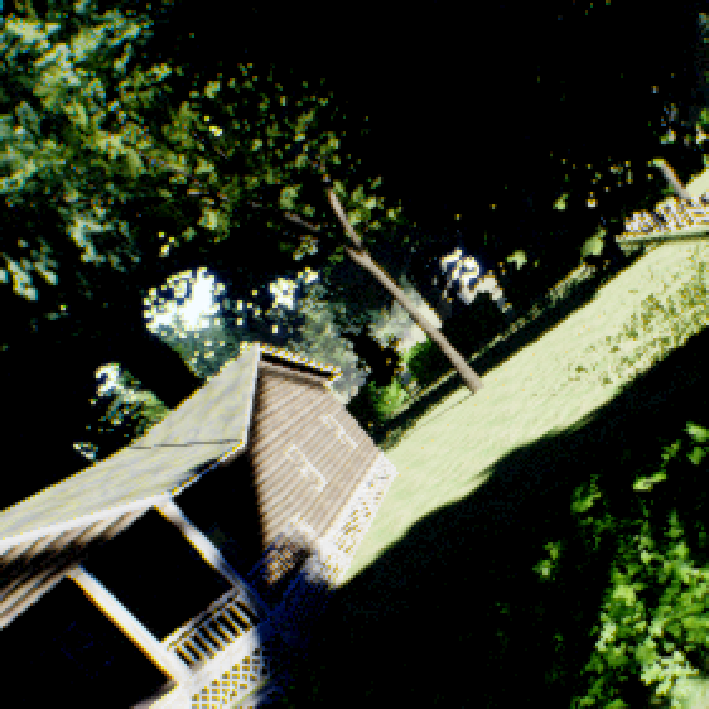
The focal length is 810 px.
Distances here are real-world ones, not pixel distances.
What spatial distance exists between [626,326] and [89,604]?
17614mm

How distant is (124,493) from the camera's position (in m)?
19.0

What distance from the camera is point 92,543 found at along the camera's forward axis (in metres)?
18.4

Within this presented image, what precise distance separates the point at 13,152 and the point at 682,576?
1348 inches

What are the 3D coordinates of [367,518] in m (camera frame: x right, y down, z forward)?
(0.56, 5.44, 26.58)

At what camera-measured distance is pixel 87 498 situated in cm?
2014

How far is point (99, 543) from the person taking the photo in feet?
60.4

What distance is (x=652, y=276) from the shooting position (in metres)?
29.3

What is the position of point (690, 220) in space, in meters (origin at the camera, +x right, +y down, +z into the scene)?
(14.29, -5.70, 32.97)

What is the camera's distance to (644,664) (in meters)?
6.28

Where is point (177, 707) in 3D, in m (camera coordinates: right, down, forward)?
(-3.76, 7.87, 18.30)

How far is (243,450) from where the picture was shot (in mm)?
22883

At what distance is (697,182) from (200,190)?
3235cm

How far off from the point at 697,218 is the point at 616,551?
1131 inches

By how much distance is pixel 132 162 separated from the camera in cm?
3367

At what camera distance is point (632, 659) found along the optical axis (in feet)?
20.5
